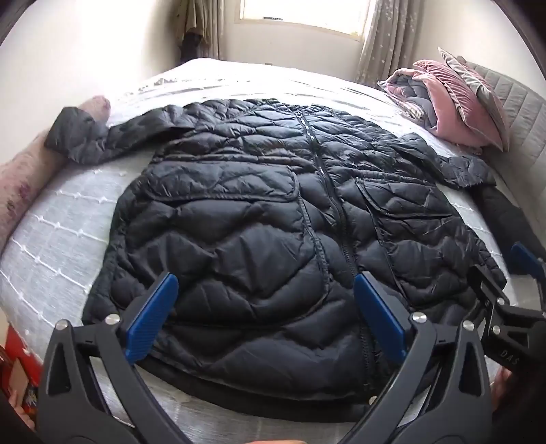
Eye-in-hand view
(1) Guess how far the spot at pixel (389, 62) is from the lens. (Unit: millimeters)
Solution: 1530
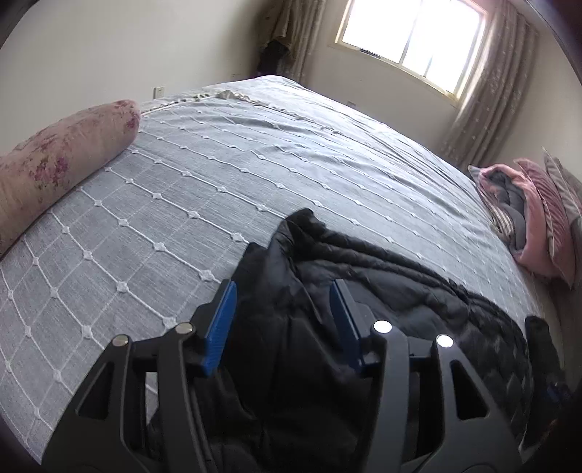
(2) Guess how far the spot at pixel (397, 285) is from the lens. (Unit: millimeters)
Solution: 207
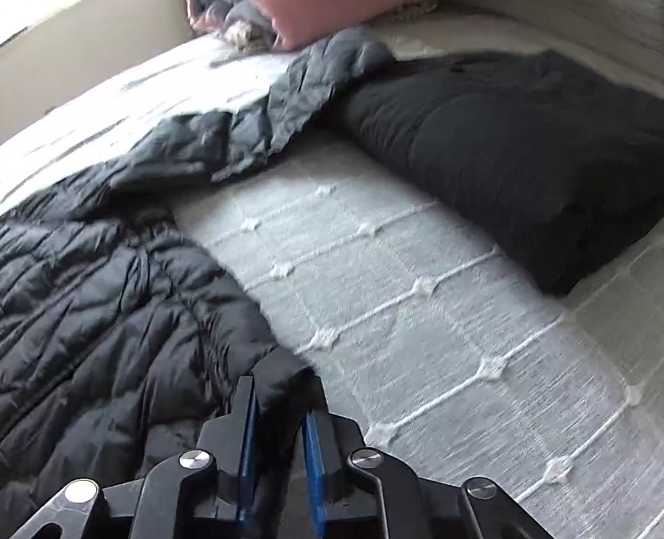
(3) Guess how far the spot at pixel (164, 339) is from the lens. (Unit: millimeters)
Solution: 212
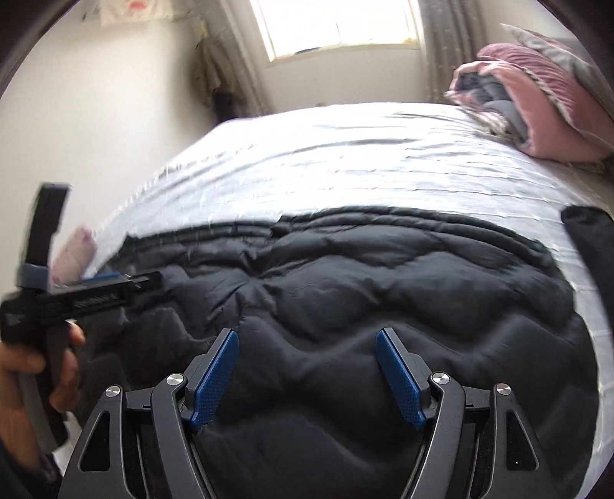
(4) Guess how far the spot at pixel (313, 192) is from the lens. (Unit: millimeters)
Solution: 400
